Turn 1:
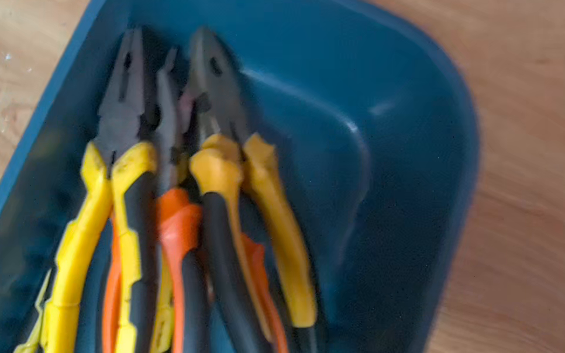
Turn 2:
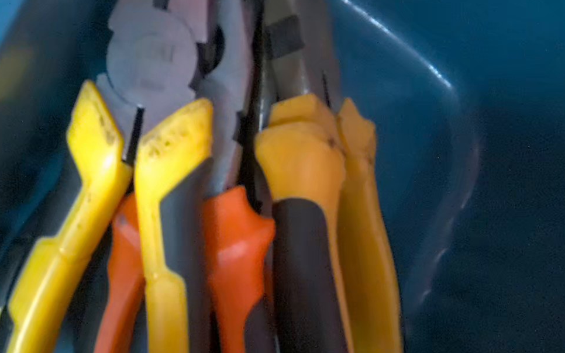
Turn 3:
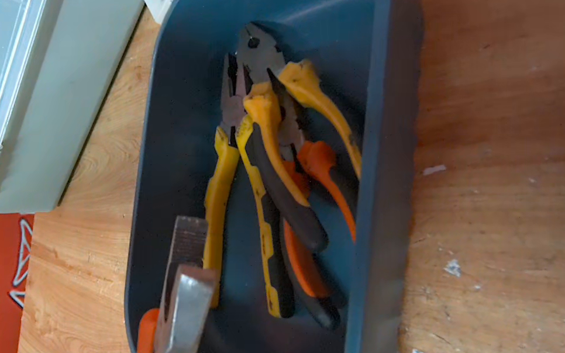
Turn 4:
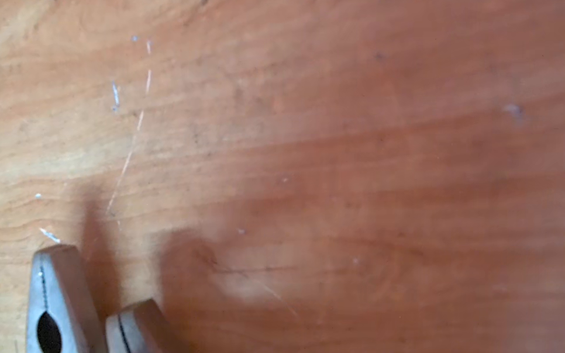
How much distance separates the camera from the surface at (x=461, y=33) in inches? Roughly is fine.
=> approx. 3 in
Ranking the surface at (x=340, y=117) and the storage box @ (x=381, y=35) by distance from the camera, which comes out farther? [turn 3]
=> the surface at (x=340, y=117)
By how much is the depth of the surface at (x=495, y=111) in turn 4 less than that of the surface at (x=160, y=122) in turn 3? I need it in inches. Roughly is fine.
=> 8 in
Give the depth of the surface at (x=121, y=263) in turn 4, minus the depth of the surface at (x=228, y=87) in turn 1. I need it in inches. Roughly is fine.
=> -4 in
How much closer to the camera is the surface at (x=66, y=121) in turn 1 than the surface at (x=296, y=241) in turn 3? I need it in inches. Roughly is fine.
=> 3 in
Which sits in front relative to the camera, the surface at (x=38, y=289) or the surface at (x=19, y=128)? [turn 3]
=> the surface at (x=19, y=128)
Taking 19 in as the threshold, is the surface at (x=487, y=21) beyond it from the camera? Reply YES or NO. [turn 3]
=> NO
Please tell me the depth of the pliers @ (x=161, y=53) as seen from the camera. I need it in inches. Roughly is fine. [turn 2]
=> approx. 4 in
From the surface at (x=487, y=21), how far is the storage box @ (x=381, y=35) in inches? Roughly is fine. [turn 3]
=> approx. 3 in
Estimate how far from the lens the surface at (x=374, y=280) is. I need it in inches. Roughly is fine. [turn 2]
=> approx. 5 in
